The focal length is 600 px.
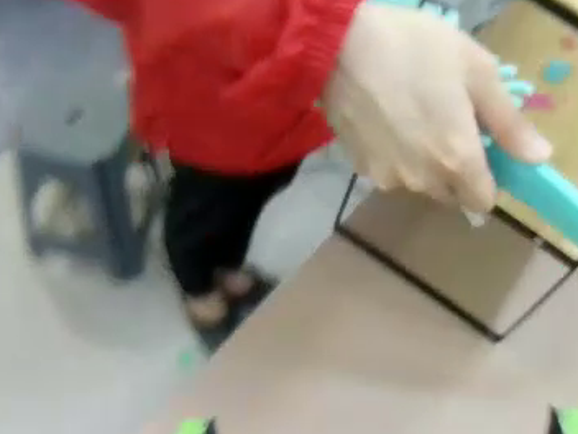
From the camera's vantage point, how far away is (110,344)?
1424mm

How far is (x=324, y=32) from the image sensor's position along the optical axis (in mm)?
289

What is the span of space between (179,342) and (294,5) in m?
1.263

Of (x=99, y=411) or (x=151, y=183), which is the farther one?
(x=151, y=183)

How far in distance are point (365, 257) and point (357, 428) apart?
0.178m

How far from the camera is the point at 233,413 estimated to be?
491 mm

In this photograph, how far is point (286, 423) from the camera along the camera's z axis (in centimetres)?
49.1

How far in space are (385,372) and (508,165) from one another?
29.1 cm

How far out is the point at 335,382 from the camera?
0.519 meters

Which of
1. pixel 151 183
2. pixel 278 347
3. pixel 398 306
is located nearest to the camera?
pixel 278 347

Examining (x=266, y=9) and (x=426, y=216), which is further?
(x=426, y=216)

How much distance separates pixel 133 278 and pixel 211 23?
1.314 meters

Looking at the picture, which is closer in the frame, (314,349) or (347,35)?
(347,35)

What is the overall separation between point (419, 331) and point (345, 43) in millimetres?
347

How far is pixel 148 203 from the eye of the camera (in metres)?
1.532

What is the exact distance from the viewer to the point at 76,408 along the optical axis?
132.0 centimetres

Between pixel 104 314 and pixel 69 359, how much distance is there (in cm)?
14.6

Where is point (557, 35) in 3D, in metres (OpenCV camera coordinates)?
(0.305, -0.215, 0.622)

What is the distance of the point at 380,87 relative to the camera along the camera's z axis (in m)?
0.285

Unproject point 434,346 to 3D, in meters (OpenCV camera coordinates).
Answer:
(0.138, 0.124, 0.551)

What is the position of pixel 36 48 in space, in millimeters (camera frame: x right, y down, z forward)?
(-886, -585, 1904)

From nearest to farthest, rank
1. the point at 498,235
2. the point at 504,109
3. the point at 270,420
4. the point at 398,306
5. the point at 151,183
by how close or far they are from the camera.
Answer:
1. the point at 504,109
2. the point at 270,420
3. the point at 398,306
4. the point at 498,235
5. the point at 151,183

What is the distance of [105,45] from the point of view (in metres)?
1.947
